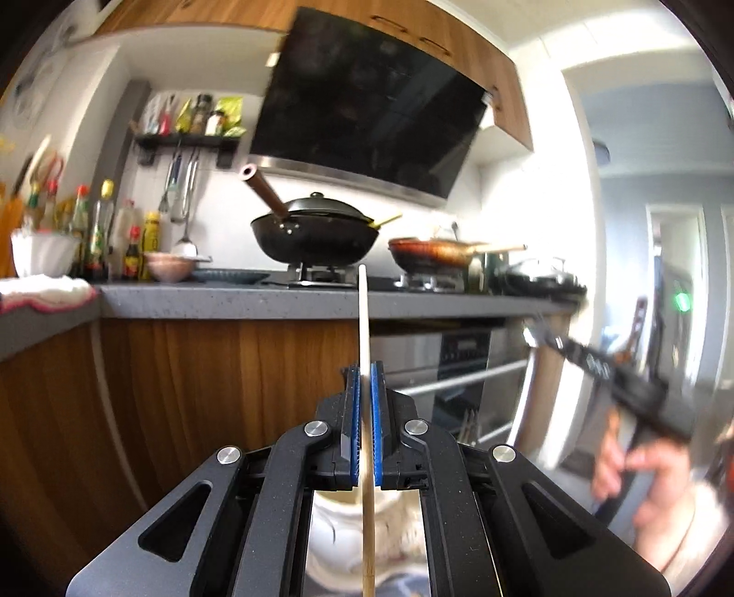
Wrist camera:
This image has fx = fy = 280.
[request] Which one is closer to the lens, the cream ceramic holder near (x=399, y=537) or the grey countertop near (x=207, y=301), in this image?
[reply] The cream ceramic holder is nearer the lens.
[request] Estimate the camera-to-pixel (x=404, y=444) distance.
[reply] Around 0.075 meters.
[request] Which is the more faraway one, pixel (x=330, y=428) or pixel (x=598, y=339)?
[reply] Pixel (x=598, y=339) is farther.
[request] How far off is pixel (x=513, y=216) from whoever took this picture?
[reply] Its depth is about 1.260 meters.
